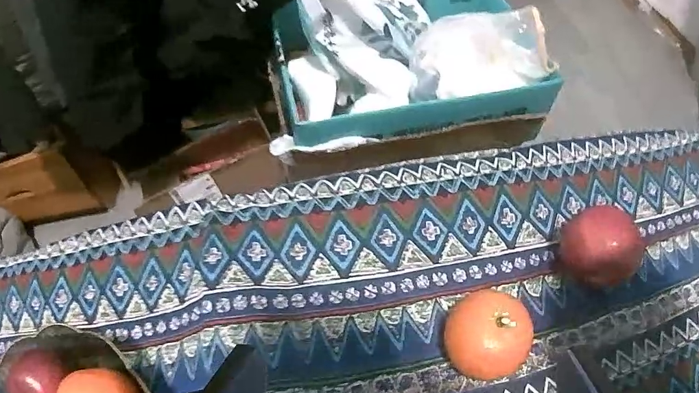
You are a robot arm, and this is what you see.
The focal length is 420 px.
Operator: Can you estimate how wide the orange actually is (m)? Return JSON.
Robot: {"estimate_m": 0.063}
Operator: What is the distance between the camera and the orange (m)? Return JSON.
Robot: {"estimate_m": 0.271}
